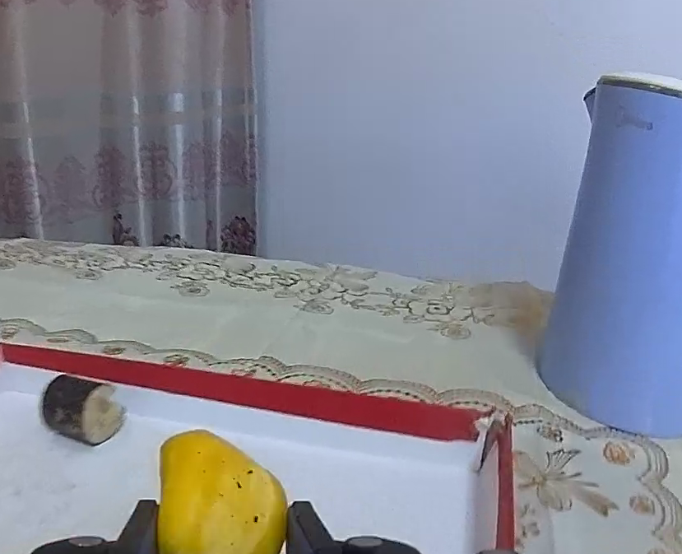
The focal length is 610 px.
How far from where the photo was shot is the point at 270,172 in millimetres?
1430

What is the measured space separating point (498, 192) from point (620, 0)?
17.64 inches

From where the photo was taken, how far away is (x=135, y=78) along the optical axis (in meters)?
1.191

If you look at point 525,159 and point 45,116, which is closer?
point 45,116

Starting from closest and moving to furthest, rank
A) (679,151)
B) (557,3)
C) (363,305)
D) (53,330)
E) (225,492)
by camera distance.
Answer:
(225,492), (679,151), (53,330), (363,305), (557,3)

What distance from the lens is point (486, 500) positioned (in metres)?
0.280

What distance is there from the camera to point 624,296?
0.380 m

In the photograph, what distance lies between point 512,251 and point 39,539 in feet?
3.476

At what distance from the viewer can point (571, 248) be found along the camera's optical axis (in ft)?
1.412

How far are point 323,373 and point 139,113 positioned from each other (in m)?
0.988

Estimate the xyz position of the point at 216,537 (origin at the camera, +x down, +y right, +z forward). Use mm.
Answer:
(54, -25, 117)

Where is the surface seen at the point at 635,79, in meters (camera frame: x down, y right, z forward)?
(-0.132, 0.195, 0.354)

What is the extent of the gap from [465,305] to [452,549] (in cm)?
34.2

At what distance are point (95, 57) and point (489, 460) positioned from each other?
108.3cm

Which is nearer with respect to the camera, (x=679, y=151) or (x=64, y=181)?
(x=679, y=151)

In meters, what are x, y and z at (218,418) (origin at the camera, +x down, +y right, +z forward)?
(0.081, -0.069, 0.339)

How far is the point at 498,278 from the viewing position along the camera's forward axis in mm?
1191

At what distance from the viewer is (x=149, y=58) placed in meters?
1.215

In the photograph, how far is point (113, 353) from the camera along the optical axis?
0.429 metres

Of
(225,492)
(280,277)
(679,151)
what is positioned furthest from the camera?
(280,277)

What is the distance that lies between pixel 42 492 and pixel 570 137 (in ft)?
3.421

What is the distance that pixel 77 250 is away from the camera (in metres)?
0.678

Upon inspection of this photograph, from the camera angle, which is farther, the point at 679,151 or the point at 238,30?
the point at 238,30
